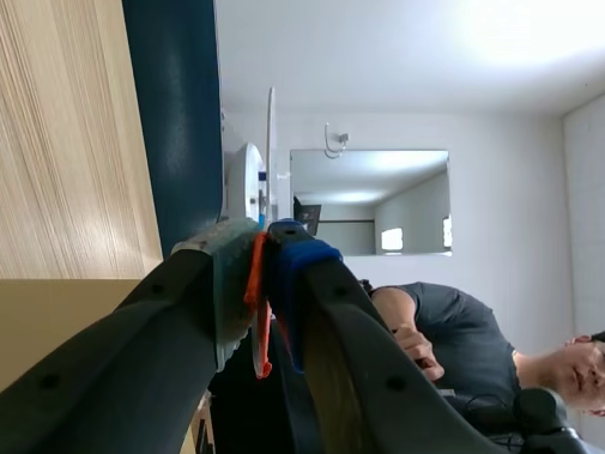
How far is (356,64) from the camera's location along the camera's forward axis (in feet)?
7.21

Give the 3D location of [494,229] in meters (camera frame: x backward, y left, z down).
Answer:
(-2.716, -1.118, 0.013)

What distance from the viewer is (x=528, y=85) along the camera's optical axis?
7.669 feet

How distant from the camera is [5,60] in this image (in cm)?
25.6

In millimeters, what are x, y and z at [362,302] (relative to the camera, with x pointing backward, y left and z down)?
(-89, -11, 14)

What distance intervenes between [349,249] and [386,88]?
3.895ft

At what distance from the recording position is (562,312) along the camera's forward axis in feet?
8.73

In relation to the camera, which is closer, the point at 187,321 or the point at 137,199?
the point at 187,321

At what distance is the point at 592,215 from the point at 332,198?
1.56 metres

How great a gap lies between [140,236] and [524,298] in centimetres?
265.2

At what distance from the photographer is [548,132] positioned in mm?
2730

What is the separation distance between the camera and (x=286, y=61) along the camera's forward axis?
2197mm

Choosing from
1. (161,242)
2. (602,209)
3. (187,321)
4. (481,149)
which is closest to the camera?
(187,321)

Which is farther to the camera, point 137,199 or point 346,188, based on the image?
point 346,188

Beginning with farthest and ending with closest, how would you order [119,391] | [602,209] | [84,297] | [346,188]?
[346,188] > [602,209] > [84,297] > [119,391]

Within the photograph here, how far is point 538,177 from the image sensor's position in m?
2.72

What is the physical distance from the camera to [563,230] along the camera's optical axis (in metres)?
2.69

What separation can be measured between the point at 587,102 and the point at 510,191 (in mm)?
612

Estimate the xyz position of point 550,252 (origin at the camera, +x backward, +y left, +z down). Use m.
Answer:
(-2.684, -1.437, 0.146)

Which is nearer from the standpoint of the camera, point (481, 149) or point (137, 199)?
point (137, 199)

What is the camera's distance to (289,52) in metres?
2.10

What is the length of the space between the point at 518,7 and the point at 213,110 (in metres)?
1.57

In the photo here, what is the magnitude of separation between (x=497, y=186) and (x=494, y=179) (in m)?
0.05
